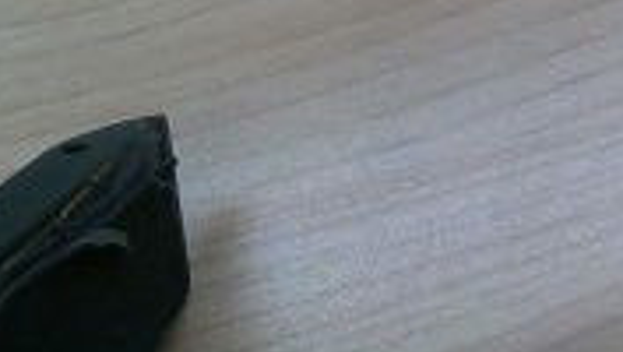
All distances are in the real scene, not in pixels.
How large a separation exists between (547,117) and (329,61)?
0.032 meters

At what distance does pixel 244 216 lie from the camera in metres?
0.105

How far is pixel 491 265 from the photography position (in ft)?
0.312

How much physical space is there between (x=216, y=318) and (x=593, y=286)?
4.7 centimetres

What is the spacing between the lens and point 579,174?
9.7 centimetres

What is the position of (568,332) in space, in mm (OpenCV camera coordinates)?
(31, 19, 90)

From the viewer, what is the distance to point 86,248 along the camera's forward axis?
73 millimetres

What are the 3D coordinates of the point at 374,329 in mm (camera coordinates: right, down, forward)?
(8, 19, 96)

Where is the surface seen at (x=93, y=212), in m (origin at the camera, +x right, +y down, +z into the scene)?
(-0.019, 0.003, 0.077)

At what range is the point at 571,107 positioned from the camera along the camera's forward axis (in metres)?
0.100

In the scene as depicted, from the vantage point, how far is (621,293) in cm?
9.0

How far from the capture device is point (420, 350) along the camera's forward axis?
0.094m

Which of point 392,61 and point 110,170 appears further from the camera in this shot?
point 392,61

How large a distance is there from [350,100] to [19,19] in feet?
0.171

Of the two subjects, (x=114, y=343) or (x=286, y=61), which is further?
(x=286, y=61)

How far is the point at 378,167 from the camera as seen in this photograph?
0.338ft

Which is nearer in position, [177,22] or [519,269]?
[519,269]

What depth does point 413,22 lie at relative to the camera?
0.110 m
